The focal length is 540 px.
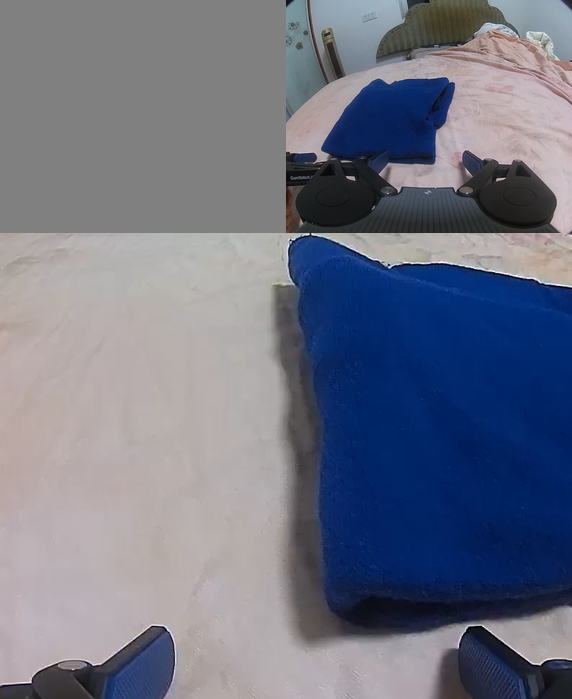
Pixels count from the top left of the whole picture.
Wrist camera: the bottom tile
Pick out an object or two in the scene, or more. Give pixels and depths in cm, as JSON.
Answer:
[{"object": "folded blue garment", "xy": [502, 449], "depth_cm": 18.0}, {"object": "pink bedspread", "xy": [33, 429], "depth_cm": 24.6}]

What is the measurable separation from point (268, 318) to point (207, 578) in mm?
203

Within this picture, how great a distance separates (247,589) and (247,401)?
111 mm

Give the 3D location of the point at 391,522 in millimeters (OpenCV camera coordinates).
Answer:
(30, 16, 152)

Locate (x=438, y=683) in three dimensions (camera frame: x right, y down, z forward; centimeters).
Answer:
(4.5, 6.3, 14.4)

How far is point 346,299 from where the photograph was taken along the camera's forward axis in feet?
0.78

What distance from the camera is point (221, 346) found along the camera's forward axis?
0.30m

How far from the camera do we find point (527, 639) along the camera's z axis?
0.503ft

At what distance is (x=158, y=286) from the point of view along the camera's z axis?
1.256 ft

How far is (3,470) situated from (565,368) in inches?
10.22

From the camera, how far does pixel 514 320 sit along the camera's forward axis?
241mm

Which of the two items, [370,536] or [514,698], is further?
[370,536]

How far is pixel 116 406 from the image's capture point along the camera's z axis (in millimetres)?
258

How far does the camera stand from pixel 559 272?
0.42 m

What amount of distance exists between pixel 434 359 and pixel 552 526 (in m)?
0.09

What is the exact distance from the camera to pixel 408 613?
0.16 meters

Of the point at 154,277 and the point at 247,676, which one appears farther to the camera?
the point at 154,277

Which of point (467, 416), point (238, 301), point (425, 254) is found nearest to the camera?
point (467, 416)
